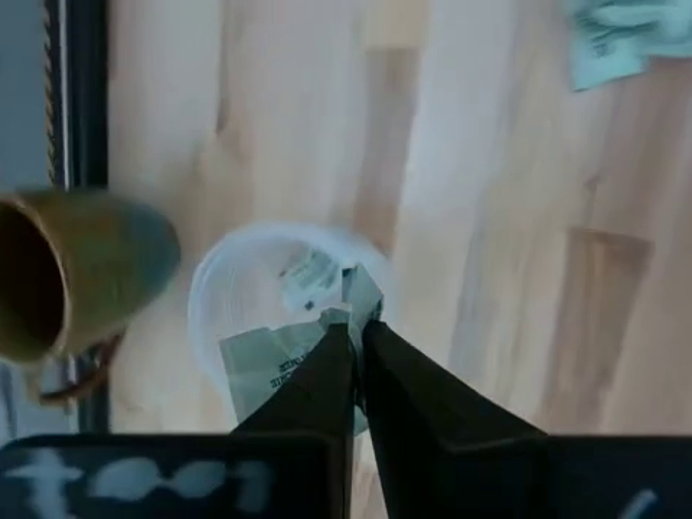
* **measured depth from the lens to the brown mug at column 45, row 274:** 29.9 centimetres
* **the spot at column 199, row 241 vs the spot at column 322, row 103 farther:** the spot at column 199, row 241
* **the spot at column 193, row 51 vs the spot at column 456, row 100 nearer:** the spot at column 456, row 100
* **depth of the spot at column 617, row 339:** 26.1 centimetres
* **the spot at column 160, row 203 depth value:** 33.8 centimetres
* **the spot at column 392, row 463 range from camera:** 8.0 centimetres
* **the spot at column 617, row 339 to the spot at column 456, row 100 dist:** 15.8 centimetres
